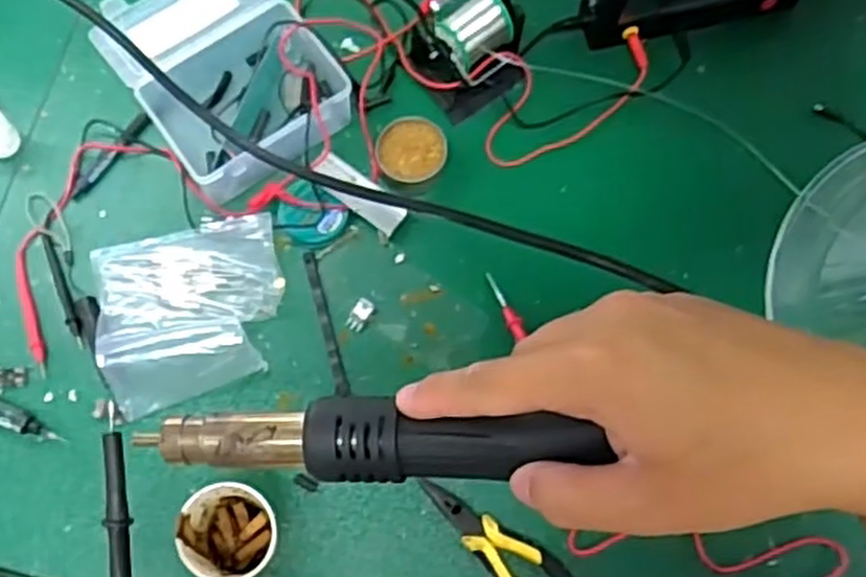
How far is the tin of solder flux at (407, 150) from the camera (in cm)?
75.2
